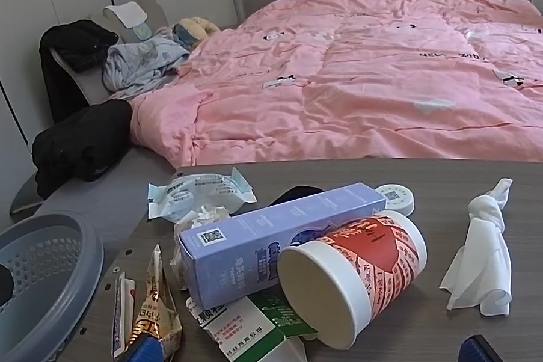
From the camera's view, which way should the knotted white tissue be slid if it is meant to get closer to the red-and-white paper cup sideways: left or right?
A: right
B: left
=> B: left
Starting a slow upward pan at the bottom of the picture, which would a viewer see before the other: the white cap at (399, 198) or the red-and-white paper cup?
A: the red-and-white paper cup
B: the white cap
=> A: the red-and-white paper cup
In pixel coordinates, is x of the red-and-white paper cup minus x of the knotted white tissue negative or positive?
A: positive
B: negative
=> B: negative
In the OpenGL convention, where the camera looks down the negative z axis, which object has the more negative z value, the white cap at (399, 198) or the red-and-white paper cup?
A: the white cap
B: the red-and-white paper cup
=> A: the white cap
